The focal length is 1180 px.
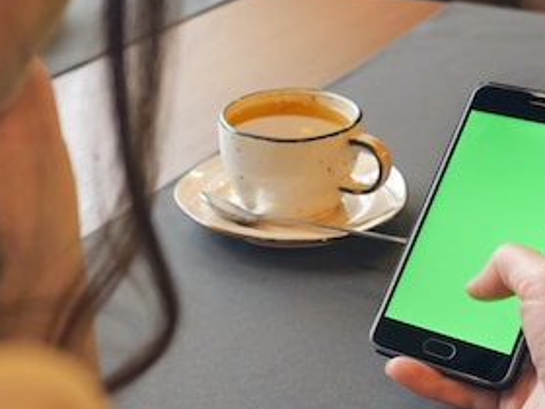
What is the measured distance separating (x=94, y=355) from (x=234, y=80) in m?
0.48

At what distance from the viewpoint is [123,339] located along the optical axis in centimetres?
69

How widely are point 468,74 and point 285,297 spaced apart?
406mm

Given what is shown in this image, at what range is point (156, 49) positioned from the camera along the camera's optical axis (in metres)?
0.45

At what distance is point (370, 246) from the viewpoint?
774 millimetres

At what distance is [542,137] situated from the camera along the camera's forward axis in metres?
0.71

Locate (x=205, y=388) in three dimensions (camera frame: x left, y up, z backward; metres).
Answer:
(0.04, -0.10, -0.64)

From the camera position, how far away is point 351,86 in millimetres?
1027

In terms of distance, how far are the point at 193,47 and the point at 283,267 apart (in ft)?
1.43

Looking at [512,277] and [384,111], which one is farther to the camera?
[384,111]

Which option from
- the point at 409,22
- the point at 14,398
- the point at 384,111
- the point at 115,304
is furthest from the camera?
the point at 409,22

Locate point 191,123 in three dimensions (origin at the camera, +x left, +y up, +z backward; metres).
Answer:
(0.07, 0.07, -0.97)

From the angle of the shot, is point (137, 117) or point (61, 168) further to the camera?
point (61, 168)

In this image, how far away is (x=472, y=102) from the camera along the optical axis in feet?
2.40

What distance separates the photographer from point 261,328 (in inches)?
27.2

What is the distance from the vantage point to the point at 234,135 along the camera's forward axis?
2.54 ft

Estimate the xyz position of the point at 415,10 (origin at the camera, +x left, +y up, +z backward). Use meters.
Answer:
(-0.15, 0.20, -1.22)

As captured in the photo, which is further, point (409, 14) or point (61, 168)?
point (409, 14)

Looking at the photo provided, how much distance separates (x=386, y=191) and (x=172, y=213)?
0.50 feet

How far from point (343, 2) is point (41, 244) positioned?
0.74 metres

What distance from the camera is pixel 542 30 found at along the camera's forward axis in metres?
1.16

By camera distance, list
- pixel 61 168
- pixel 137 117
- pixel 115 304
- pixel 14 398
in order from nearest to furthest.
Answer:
pixel 14 398 < pixel 137 117 < pixel 61 168 < pixel 115 304

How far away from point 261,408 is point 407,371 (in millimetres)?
80
